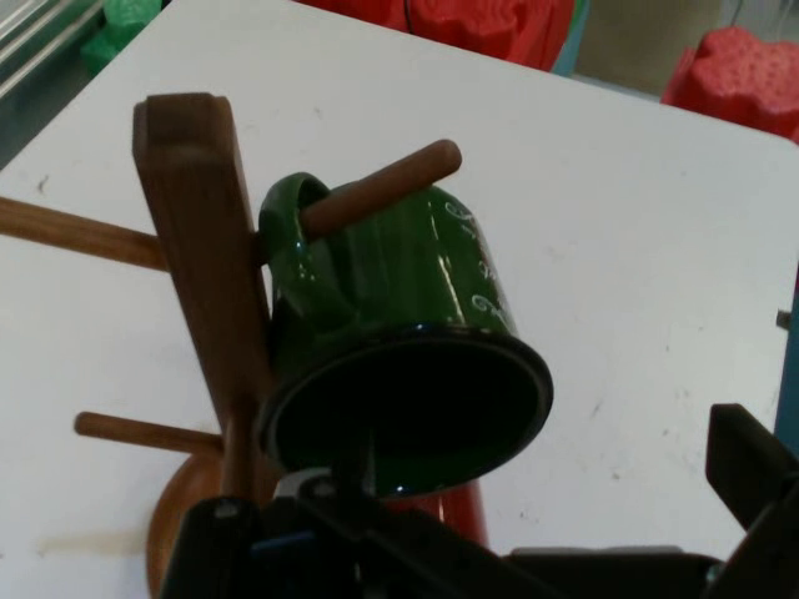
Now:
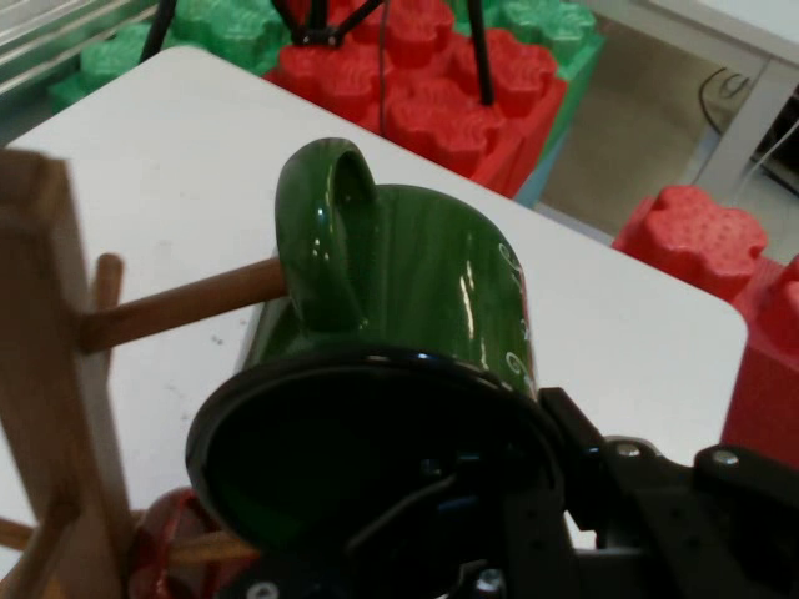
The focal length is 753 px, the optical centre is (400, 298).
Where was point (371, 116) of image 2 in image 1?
[395, 15]
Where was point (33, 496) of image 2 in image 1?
[216, 398]
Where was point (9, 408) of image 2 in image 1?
[201, 324]
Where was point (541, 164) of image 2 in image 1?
[571, 32]
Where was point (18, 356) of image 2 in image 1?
[208, 276]
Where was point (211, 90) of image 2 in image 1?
[239, 19]
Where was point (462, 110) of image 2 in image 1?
out of view
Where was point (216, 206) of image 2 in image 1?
[271, 134]
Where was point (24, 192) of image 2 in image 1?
[204, 130]
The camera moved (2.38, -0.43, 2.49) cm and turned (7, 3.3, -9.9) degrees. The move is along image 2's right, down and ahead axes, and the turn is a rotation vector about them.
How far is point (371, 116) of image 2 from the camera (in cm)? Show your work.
Match in image 1: (395, 15)
Lens distortion: small
With the camera's turn undone = (395, 15) rotated by (-7, -3.3, 9.9) degrees = (392, 115)
Shift in x = 392 - 371 = 21 px
Pixels from centre = 392 - 400 = -8 px
Depth = (focal length * move right - pixels from centre * move ahead) / shift = (753 * 2.38 - (-8) * 2.49) / 21 = (1792.14 - (-19.92)) / 21 = 1812.06 / 21 = 86.3 cm
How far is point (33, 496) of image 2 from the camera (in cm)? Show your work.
Match in image 1: (216, 398)
Lens distortion: small
With the camera's turn undone = (216, 398) rotated by (-7, -3.3, 9.9) degrees = (142, 457)
Shift in x = 142 - 33 = 109 px
Pixels from centre = 142 - 400 = -258 px
Depth = (focal length * move right - pixels from centre * move ahead) / shift = (753 * 2.38 - (-258) * 2.49) / 109 = (1792.14 - (-642.42)) / 109 = 2434.56 / 109 = 22.3 cm
